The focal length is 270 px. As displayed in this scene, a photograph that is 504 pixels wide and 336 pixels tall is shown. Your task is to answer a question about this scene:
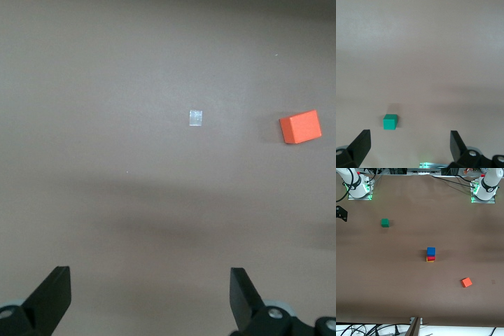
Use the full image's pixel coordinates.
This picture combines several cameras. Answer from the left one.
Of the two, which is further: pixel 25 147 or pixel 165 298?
pixel 165 298

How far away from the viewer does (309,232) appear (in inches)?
21.92

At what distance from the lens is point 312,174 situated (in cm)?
54.1

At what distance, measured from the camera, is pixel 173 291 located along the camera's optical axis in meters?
0.580

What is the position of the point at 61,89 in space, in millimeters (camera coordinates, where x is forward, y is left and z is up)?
(527, 206, 153)

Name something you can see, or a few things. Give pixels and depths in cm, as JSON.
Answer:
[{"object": "orange cube", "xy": [300, 126], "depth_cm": 48.5}]

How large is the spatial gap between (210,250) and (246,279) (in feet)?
1.485

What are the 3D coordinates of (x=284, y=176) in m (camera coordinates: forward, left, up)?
(0.542, -0.234, -0.018)

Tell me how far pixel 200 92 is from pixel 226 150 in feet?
0.406

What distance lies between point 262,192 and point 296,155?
100 millimetres

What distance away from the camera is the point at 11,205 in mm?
561

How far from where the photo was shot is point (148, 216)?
55.8cm

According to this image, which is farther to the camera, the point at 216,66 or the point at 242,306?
the point at 216,66

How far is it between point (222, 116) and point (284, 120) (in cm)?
11.4

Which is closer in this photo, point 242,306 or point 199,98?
point 242,306

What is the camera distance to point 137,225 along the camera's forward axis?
0.562 metres

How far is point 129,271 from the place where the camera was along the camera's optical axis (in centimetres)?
57.6

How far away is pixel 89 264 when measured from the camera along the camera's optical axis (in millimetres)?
576
